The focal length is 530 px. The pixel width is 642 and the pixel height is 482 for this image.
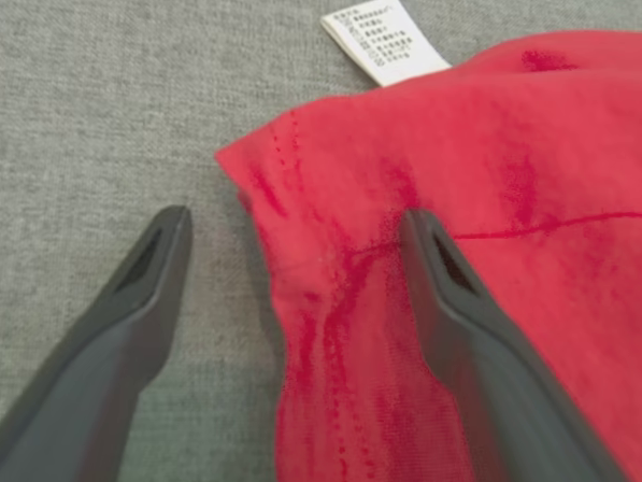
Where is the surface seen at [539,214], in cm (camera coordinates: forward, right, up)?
(10.7, 4.3, 0.5)

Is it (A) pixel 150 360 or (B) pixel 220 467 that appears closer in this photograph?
(A) pixel 150 360

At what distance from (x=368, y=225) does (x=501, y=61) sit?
65 mm

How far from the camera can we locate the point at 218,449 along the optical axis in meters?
0.101

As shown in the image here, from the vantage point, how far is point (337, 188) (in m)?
0.104

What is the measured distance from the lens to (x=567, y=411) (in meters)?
0.069

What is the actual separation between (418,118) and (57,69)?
80mm

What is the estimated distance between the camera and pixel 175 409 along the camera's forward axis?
3.94 inches

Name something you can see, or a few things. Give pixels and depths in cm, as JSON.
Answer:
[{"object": "red hem", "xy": [345, 342], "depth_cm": 10.0}, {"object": "label", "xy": [386, 39], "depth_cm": 14.2}]

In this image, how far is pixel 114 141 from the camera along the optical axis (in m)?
0.110

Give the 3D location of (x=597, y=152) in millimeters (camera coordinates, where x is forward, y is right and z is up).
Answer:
(109, 56, 18)

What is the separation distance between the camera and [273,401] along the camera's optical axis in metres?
0.106

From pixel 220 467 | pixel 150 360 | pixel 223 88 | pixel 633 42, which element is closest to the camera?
pixel 150 360

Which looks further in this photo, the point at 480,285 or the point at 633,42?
the point at 633,42

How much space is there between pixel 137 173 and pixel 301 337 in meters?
0.049

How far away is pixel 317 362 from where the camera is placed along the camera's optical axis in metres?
0.098

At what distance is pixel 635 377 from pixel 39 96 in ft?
0.427

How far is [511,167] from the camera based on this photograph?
10.8 centimetres
